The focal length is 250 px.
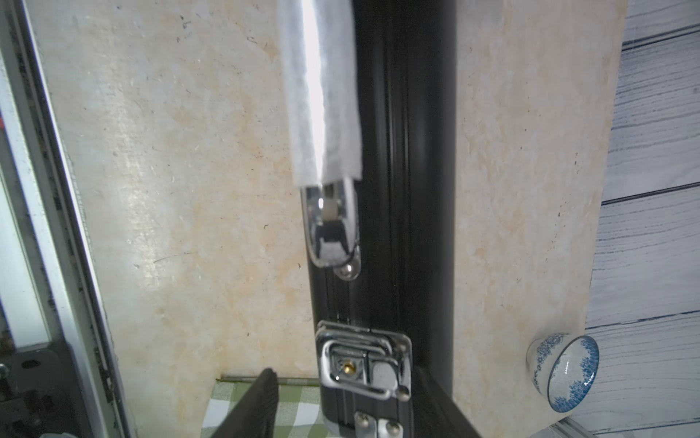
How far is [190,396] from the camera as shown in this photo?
0.809 ft

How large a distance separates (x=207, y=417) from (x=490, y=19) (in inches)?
20.19

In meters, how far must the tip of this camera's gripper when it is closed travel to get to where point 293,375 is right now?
0.21

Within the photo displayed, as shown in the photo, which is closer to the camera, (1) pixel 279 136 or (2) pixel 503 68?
(1) pixel 279 136

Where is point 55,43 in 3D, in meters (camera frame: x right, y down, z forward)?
(-0.212, -0.130, 0.179)

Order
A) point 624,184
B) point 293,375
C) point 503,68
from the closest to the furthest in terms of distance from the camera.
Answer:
point 293,375 < point 503,68 < point 624,184

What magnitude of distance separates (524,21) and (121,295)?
1.719 ft

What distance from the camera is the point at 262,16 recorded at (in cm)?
21.7

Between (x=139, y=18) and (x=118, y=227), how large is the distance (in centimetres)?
15.6

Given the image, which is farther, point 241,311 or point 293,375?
point 293,375

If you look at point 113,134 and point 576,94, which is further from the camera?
point 576,94

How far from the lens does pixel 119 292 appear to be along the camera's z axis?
0.21 m

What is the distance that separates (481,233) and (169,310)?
1.224 ft

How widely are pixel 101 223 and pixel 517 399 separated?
1.990 feet

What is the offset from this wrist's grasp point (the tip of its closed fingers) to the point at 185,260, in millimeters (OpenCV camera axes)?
(-151, -27, 133)

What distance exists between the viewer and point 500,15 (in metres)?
0.29

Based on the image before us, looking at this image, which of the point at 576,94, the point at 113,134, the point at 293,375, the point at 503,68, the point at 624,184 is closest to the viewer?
the point at 113,134

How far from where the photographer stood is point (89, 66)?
186mm

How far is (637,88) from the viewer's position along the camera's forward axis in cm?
38.2

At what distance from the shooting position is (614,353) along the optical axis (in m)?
0.43

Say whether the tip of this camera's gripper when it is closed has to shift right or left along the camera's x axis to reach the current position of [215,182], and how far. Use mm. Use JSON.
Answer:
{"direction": "left", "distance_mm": 122}

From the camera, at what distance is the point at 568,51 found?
13.28 inches

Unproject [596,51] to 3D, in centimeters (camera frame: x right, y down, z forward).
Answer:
(36.1, -24.6, 35.4)

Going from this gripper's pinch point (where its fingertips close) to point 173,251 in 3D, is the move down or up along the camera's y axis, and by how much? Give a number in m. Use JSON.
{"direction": "up", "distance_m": 0.035}

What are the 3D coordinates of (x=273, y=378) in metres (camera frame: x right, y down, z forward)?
(-0.026, 0.049, 0.088)

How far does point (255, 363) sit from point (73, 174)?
222 mm

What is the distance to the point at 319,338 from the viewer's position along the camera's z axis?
0.276 feet
